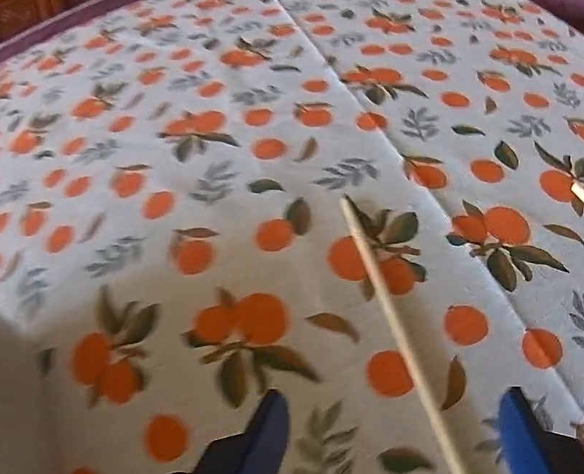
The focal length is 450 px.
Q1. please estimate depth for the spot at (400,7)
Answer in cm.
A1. 41.6

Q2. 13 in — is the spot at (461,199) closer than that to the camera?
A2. Yes

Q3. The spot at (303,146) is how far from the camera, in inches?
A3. 10.8

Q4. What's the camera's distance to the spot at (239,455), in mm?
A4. 86

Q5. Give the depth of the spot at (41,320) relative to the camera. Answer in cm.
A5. 21.7

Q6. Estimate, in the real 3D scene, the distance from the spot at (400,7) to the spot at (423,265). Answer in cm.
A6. 33.4

